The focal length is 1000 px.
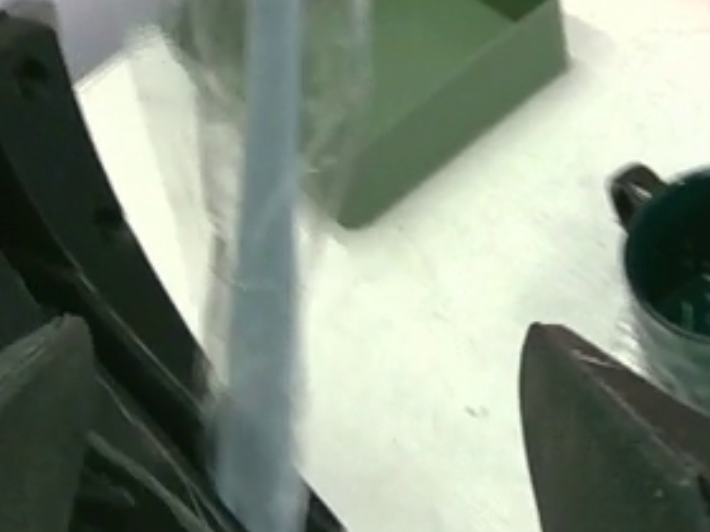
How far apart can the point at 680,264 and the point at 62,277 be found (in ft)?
1.156

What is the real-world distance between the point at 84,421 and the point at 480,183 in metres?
0.454

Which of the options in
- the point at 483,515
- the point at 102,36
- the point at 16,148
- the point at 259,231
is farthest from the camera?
the point at 102,36

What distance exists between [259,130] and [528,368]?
0.053 m

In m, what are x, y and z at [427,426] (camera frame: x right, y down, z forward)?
(0.036, 0.079, 0.502)

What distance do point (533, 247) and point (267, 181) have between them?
41.9 centimetres

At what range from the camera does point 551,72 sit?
0.602 metres

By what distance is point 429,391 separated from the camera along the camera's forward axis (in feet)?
1.681

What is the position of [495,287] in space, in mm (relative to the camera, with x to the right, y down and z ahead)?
(75, 11, 536)

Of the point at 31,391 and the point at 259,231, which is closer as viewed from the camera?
the point at 31,391

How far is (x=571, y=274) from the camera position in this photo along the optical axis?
528mm

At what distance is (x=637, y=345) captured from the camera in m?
0.493

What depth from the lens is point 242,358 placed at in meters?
0.160

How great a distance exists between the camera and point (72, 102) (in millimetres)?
188

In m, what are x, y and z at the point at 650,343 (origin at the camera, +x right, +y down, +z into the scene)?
(0.125, 0.032, 0.429)

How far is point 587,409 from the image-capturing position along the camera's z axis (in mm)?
117

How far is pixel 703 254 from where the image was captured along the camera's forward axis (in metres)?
0.471

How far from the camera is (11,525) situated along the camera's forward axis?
0.369 ft

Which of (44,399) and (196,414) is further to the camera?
(196,414)

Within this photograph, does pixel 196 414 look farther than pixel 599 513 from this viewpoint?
Yes

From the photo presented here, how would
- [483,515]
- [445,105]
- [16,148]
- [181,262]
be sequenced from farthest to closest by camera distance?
[181,262]
[445,105]
[483,515]
[16,148]

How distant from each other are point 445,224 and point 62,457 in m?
0.449

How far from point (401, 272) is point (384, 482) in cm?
12.3
